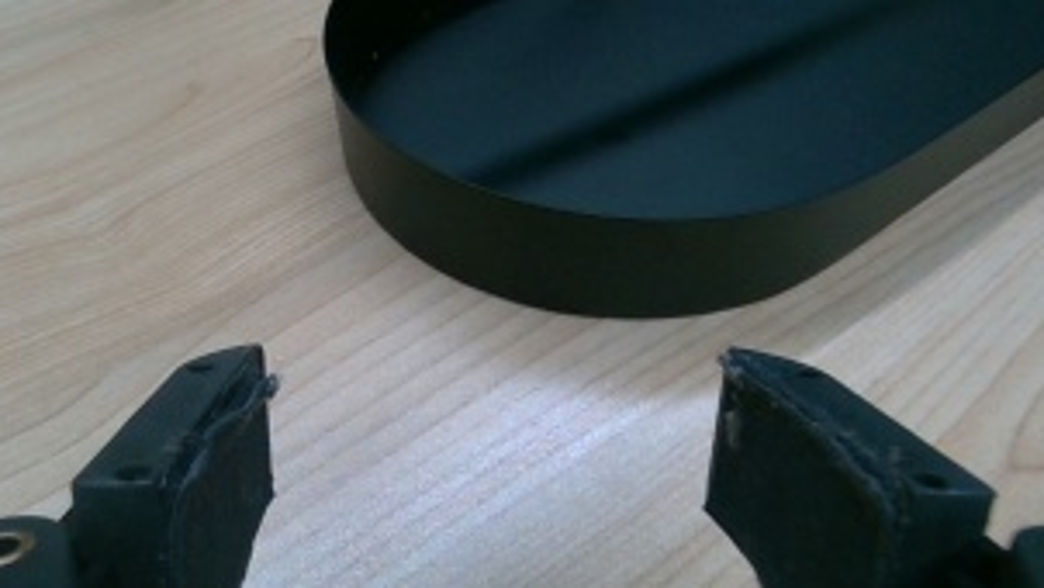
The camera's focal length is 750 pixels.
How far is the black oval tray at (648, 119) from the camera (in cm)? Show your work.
Physical size ≈ 16.9 cm
Edge pixels: (340, 129), (1018, 129)
Size in pixels = 1018 - 340 = 678 px
Depth = focal length × physical size / size in pixels = 750 × 16.9 / 678 = 18.7 cm
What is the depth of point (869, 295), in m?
0.169
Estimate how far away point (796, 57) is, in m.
0.219
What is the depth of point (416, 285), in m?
0.180
